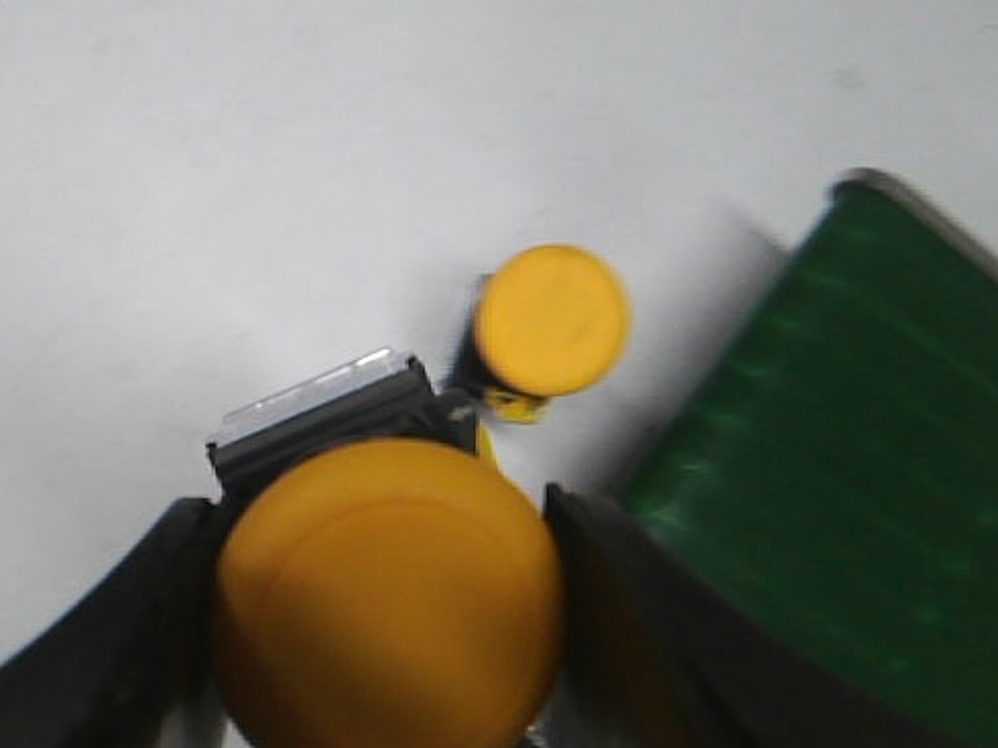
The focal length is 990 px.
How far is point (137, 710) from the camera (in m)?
0.08
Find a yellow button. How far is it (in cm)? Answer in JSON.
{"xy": [389, 622], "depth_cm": 10.5}
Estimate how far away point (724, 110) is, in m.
0.34
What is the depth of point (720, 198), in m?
0.34
